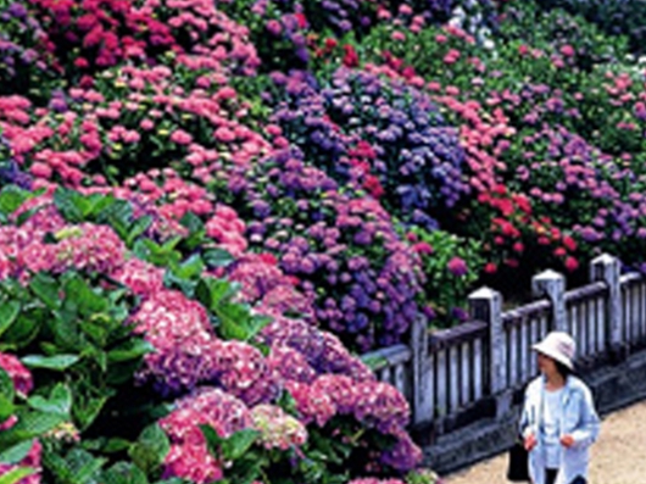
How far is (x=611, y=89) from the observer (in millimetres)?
19057

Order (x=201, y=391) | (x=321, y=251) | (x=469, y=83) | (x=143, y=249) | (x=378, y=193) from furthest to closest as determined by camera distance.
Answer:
(x=469, y=83)
(x=378, y=193)
(x=321, y=251)
(x=143, y=249)
(x=201, y=391)

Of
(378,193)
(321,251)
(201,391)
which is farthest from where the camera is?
(378,193)

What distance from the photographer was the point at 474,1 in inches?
854

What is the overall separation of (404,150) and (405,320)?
3.49 metres

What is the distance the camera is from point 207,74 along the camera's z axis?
1413 centimetres

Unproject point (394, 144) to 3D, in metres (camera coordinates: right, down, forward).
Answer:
(0.69, -0.95, 14.73)

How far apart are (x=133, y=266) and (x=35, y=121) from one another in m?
8.40

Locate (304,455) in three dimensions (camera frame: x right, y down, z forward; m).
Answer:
(-0.05, 0.61, 4.37)

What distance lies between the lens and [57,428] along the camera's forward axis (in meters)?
3.71

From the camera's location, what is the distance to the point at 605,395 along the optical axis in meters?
14.1

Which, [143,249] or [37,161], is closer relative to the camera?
[143,249]

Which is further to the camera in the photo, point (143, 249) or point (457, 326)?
point (457, 326)

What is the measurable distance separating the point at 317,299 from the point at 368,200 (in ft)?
4.16

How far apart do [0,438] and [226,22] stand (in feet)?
41.0

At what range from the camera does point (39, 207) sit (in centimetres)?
507

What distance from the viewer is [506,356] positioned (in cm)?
1277

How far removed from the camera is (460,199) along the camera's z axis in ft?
49.4

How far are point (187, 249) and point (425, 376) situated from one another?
21.0 feet

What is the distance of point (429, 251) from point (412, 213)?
1269mm

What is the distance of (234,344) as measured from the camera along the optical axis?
4.30m

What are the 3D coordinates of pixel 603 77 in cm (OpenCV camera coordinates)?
(365, -214, 1971)
